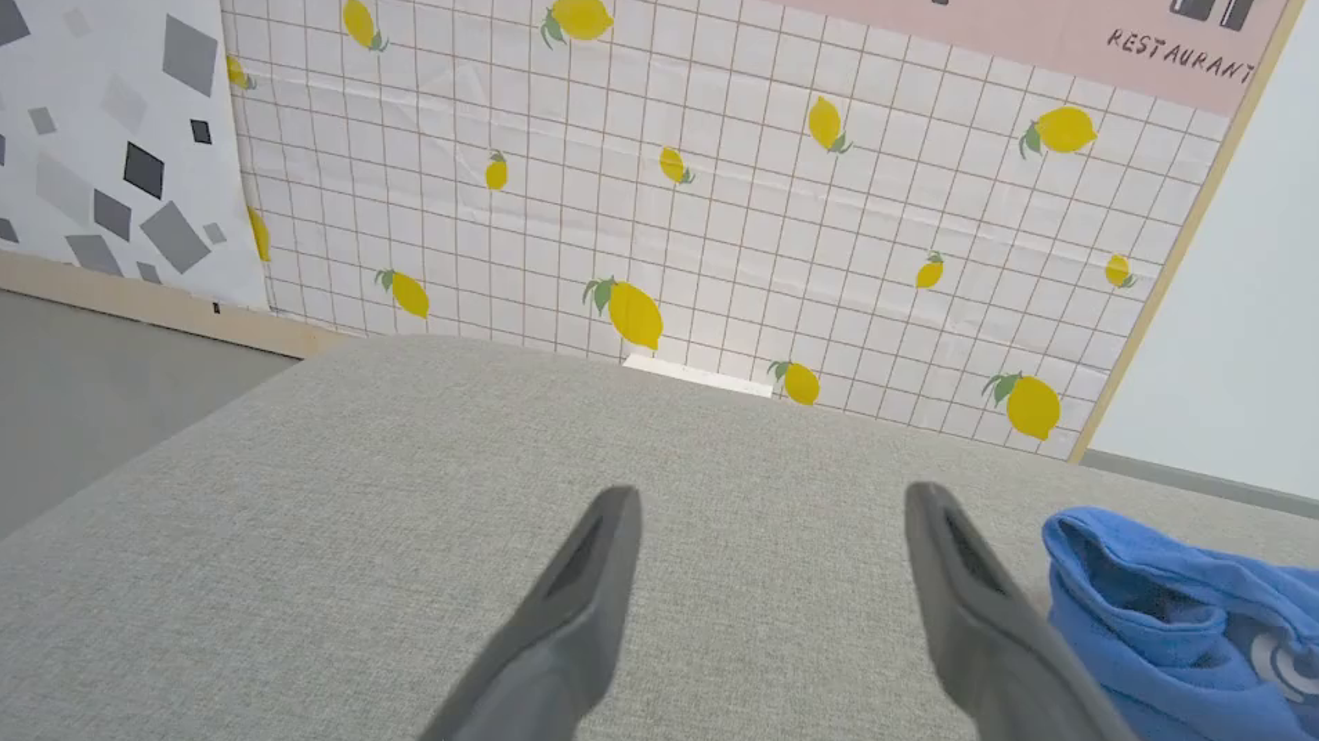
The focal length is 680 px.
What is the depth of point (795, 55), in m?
0.750
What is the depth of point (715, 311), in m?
0.910
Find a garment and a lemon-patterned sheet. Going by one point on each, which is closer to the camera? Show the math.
Garment: at (1296, 678), depth: about 22.9 cm
Lemon-patterned sheet: at (830, 208), depth: about 82.8 cm
Comparison: 22.9 < 82.8
Answer: garment
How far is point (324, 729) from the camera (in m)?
0.215
